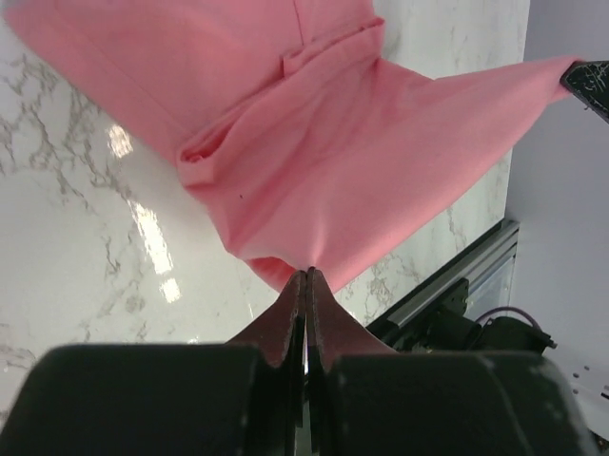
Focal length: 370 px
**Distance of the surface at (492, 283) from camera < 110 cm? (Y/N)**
Y

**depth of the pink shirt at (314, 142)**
around 27.7 cm

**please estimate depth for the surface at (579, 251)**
around 65.0 cm

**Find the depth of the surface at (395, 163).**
around 18.6 cm

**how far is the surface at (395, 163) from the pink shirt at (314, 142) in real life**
around 10.4 cm

